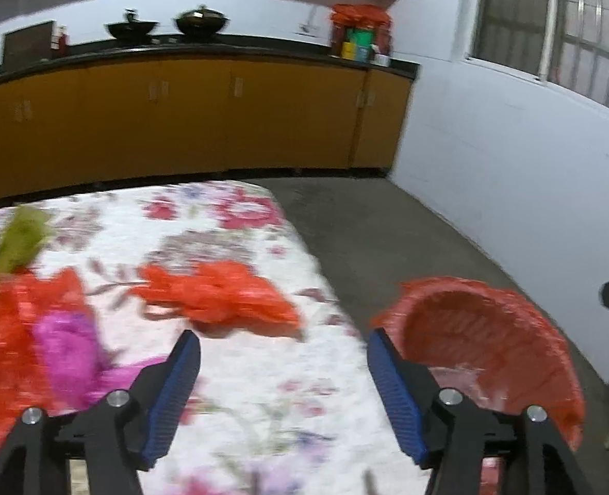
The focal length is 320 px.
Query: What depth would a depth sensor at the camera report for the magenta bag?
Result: The magenta bag sits about 160 mm away.
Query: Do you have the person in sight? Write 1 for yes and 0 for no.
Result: 0
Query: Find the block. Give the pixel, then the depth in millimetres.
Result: I don't see any block in this image.
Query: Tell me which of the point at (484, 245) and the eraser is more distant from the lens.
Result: There isn't an eraser in this view.
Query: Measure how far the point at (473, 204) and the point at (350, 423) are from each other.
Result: Roughly 1695 mm in a straight line.
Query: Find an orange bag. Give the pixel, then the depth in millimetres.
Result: (220, 297), 258 mm
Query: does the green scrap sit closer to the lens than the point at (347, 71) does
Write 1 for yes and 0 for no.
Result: 1
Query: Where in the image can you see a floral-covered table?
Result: (266, 385)
